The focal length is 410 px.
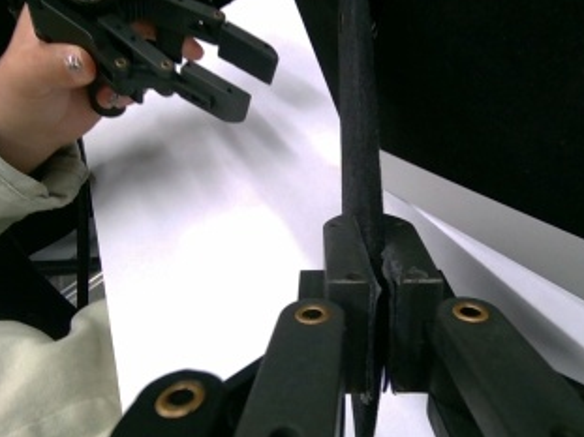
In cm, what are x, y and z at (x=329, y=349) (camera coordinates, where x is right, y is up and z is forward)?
(0.6, -2.0, 6.1)

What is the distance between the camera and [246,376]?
68mm

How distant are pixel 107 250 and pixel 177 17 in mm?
169

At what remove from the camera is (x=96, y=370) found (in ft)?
0.89

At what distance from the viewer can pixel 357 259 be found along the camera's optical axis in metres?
0.08

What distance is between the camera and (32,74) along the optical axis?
0.857 ft

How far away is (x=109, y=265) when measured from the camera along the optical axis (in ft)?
0.98

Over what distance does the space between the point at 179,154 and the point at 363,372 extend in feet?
0.98

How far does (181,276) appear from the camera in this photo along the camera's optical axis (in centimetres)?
26.0

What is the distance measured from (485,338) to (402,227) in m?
0.04

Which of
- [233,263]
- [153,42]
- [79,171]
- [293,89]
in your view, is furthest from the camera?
[79,171]

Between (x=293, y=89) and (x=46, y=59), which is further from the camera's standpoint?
(x=293, y=89)

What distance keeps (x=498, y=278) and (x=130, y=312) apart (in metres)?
0.21

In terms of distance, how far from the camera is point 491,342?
6.0 cm

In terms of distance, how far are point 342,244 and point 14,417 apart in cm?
22.9

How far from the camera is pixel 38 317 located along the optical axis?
47.3 centimetres

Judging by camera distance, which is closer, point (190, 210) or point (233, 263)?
point (233, 263)

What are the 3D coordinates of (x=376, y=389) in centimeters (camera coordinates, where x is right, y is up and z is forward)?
(1.8, -3.5, 8.3)

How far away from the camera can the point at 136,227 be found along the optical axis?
0.31 meters

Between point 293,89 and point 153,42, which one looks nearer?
point 153,42

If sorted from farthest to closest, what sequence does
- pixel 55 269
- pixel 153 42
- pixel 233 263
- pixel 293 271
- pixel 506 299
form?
1. pixel 55 269
2. pixel 153 42
3. pixel 233 263
4. pixel 293 271
5. pixel 506 299

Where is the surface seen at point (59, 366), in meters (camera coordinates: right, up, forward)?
(-0.138, -0.089, 0.256)

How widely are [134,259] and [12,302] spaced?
253 millimetres
